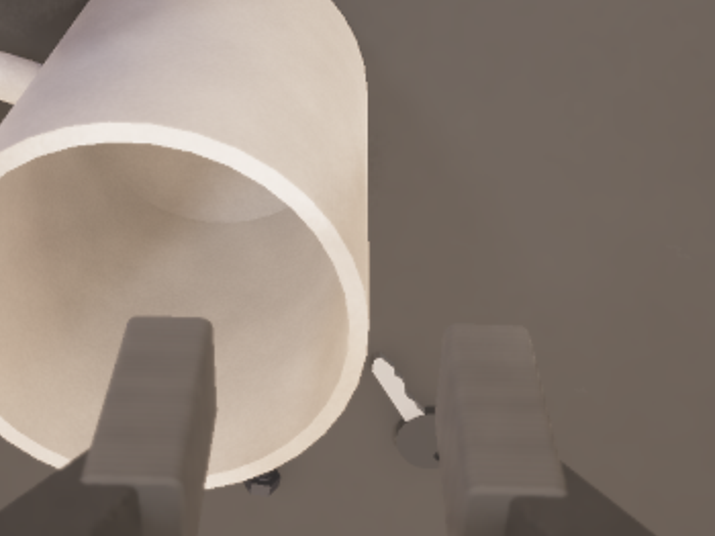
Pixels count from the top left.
the key at pixel (x=413, y=420) vs the mug at pixel (x=135, y=211) closest = The mug.
the spot at (x=280, y=62) vs the spot at (x=401, y=199) closest = The spot at (x=280, y=62).
the spot at (x=487, y=185) vs the spot at (x=101, y=332) closest = The spot at (x=101, y=332).
the spot at (x=227, y=174) vs the spot at (x=681, y=438) closest = The spot at (x=227, y=174).
